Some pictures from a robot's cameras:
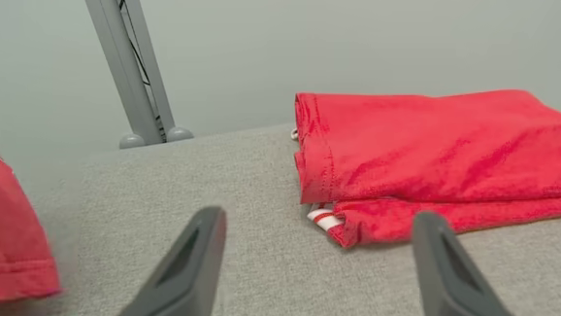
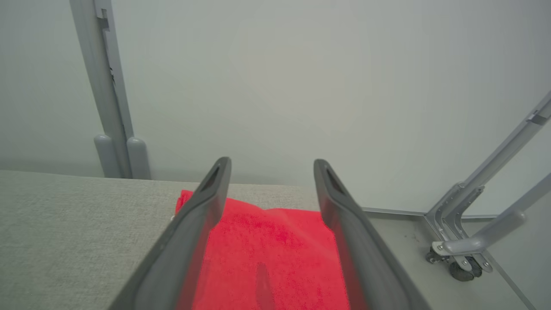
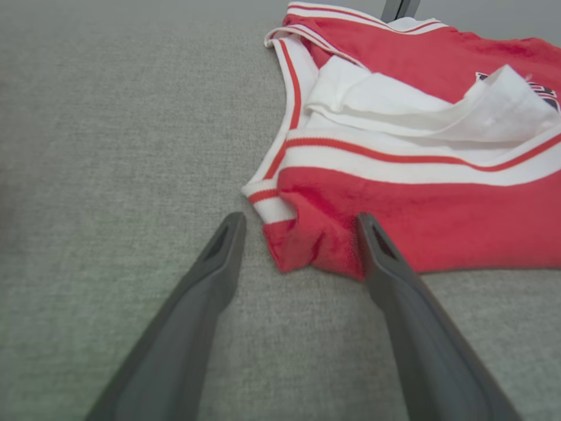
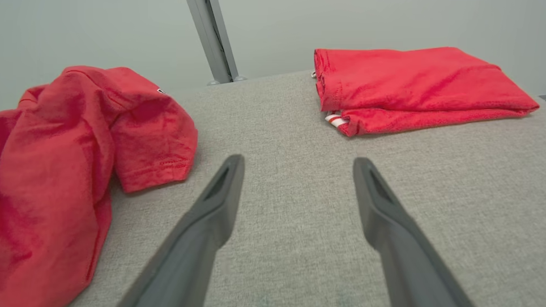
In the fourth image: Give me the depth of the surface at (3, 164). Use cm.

18.5 cm

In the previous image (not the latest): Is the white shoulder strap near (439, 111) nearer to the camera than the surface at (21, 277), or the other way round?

the surface at (21, 277)

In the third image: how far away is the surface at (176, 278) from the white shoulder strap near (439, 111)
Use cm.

13.1 cm

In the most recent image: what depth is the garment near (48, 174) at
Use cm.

18.9 cm

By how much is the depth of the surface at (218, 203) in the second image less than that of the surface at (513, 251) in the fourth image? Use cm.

7.3 cm

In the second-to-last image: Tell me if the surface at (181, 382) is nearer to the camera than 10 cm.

yes

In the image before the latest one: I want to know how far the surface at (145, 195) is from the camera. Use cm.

11.0 cm

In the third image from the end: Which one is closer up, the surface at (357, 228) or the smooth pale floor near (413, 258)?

the surface at (357, 228)

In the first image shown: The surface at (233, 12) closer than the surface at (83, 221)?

no

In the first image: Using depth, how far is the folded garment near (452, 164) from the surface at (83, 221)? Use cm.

24.4 cm

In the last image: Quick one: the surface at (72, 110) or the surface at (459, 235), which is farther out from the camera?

the surface at (72, 110)

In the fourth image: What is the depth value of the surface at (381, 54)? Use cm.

34.3 cm

